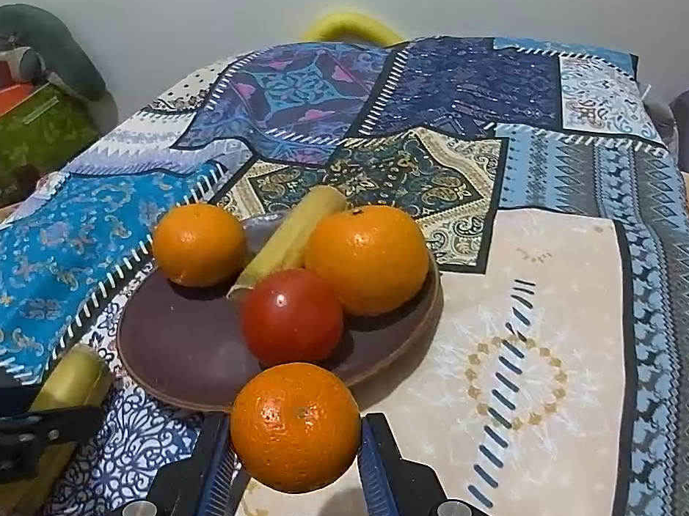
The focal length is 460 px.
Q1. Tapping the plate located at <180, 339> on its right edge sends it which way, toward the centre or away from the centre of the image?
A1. away from the centre

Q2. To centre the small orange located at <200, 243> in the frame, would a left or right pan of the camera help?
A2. left

